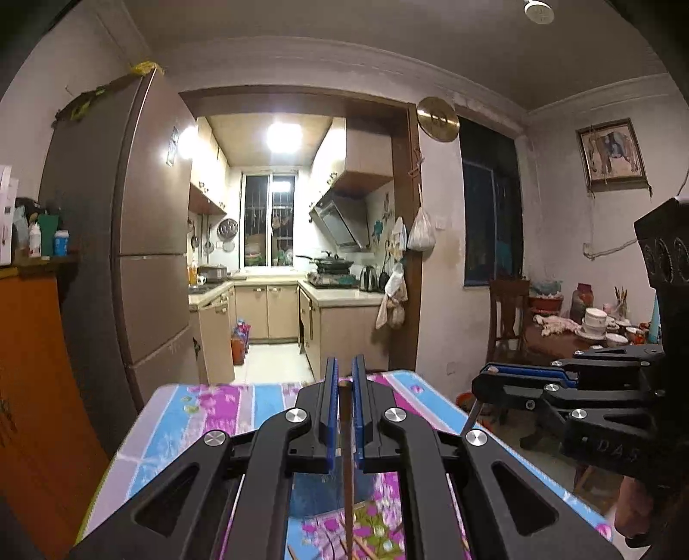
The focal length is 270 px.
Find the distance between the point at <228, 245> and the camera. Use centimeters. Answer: 324.2 centimeters
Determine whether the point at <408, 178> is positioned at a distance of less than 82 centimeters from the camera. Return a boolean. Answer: false
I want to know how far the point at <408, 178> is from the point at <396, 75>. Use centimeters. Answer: 81.1 centimeters
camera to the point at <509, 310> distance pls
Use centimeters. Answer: 176.7 centimeters
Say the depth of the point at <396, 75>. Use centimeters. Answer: 135.1 centimeters
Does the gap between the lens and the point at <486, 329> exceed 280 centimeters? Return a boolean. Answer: false
